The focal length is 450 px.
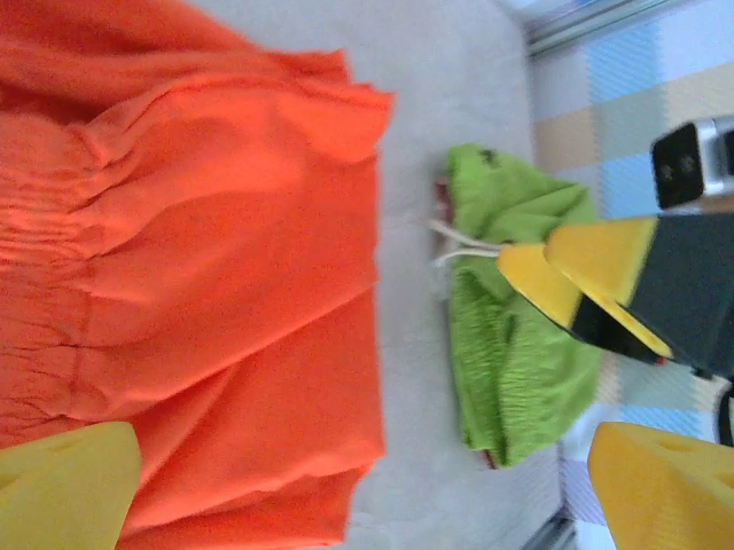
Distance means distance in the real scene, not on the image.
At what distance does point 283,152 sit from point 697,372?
0.762 feet

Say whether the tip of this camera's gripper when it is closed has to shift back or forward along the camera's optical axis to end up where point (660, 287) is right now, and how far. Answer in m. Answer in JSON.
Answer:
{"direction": "forward", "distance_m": 0.067}

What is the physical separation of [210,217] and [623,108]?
648 millimetres

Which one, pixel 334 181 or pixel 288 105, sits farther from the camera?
pixel 334 181

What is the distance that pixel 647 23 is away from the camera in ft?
2.027

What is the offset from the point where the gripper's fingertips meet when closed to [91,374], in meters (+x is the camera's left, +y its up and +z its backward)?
(0.105, -0.003, -0.080)

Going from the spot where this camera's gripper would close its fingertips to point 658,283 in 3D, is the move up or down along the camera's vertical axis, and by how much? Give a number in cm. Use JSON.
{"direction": "up", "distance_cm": 3.3}

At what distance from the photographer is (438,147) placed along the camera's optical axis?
1.515ft

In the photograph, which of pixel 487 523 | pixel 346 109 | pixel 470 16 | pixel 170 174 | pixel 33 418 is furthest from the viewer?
pixel 470 16

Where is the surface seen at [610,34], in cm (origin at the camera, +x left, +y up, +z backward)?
(-36.3, 35.1, -64.6)

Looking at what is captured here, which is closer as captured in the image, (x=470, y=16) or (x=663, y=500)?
(x=663, y=500)

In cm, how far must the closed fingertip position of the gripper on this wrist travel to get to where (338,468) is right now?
20.6

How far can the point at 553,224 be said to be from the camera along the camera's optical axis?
482 millimetres

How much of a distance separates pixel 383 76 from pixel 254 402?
0.306 m

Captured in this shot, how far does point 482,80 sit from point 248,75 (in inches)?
16.42

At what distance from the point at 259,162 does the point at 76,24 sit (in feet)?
0.310

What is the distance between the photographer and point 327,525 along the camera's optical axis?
0.892 ft

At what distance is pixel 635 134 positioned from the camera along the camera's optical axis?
0.627 m

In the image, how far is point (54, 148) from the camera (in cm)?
16.3

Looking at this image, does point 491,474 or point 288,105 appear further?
point 491,474

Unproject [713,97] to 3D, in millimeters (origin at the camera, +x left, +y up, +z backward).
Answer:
(-452, 229, -570)

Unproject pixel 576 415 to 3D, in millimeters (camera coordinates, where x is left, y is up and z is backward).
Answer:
(-240, -155, -498)

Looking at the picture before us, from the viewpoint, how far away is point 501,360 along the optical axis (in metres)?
0.417

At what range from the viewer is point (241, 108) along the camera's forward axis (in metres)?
0.216

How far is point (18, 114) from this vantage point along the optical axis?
0.165 m

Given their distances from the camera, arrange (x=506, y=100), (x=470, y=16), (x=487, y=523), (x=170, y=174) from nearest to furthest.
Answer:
(x=170, y=174)
(x=487, y=523)
(x=470, y=16)
(x=506, y=100)

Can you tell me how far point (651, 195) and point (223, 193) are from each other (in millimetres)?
614
